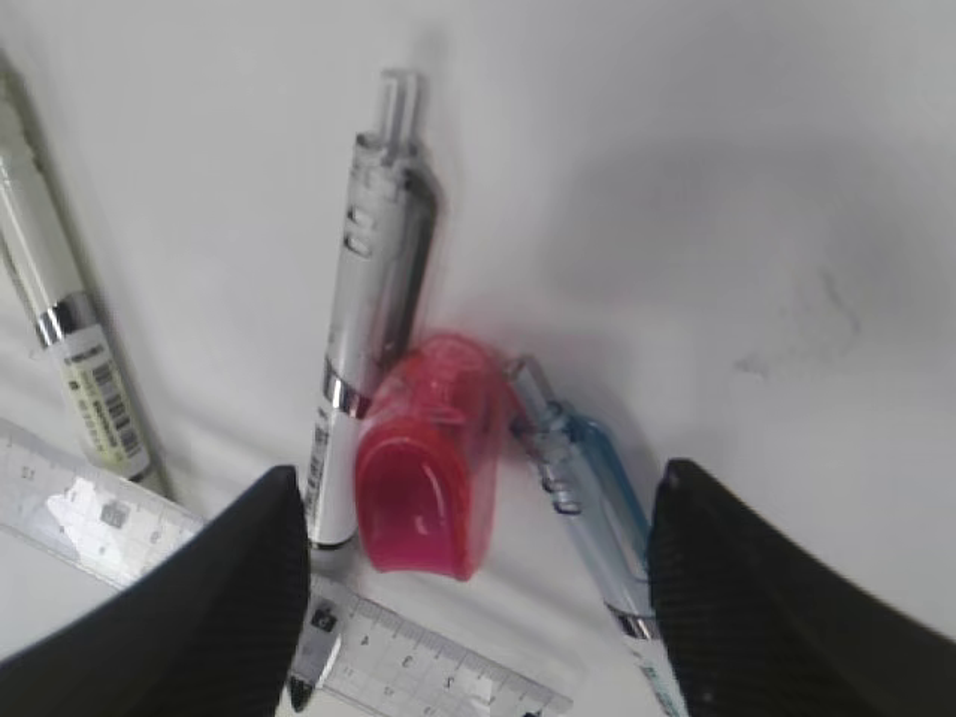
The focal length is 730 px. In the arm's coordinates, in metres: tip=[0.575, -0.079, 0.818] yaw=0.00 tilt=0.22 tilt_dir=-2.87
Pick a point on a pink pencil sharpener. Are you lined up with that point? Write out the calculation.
Pink pencil sharpener: at (426, 475)
Spot straight below the gripper: (474, 483)
Gap right in the picture ≈ -0.006 m
Gap up in the picture ≈ 0.007 m
Picture right, in the arm's axes = (cos(yaw), sin(yaw)) = (cos(0.00), sin(0.00)) = (1.000, 0.000)
Picture up, in the arm's axes = (-sin(yaw), cos(yaw)) = (0.000, 1.000)
Move = gap right × picture right + gap up × picture up = -0.006 × (1.000, 0.000) + 0.007 × (0.000, 1.000) = (-0.006, 0.007) m
New position = tip + move = (0.575, -0.079) + (-0.006, 0.007) = (0.569, -0.072) m
Length of the move = √((-0.006)² + 0.007²) = 0.009 m
Lined up (within 0.02 m)? 0.009 < 0.02, so yes
